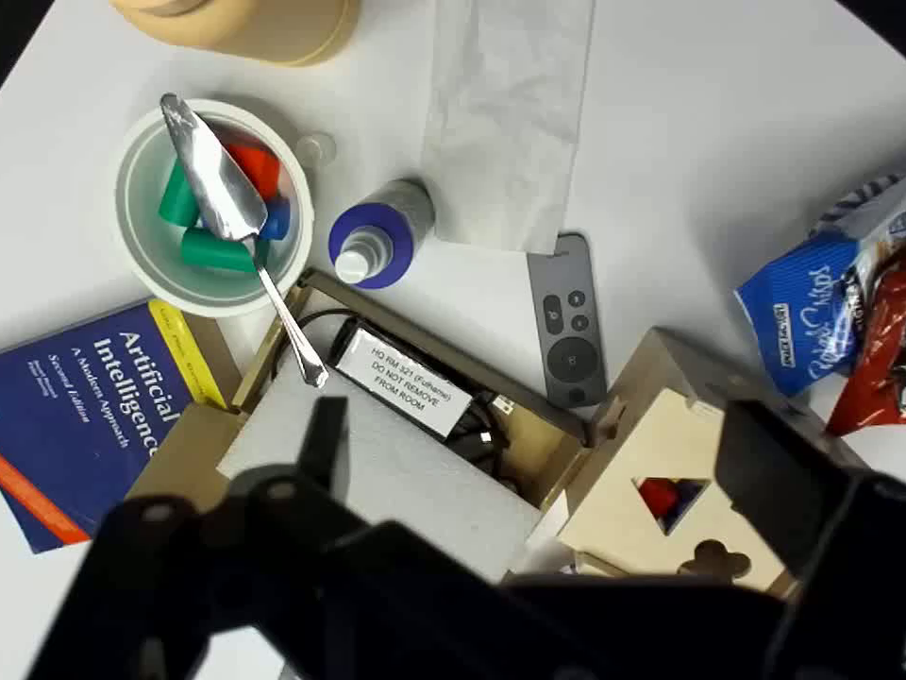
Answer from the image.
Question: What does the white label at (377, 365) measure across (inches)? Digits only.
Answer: 1.5

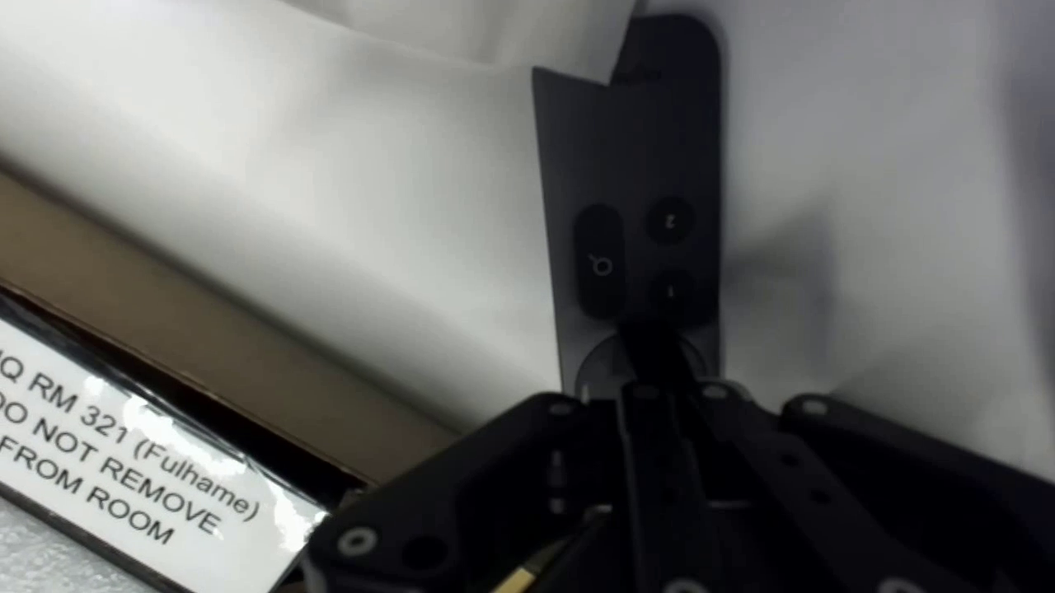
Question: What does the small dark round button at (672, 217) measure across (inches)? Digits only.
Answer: 0.5

